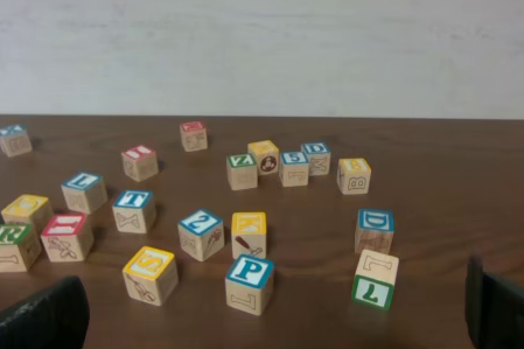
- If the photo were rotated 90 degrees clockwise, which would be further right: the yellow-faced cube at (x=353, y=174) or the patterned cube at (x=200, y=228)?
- The yellow-faced cube
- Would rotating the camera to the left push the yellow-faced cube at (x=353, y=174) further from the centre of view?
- Yes
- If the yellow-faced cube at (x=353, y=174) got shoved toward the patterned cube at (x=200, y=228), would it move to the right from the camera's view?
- No
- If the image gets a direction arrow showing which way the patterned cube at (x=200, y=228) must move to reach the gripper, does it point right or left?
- Right
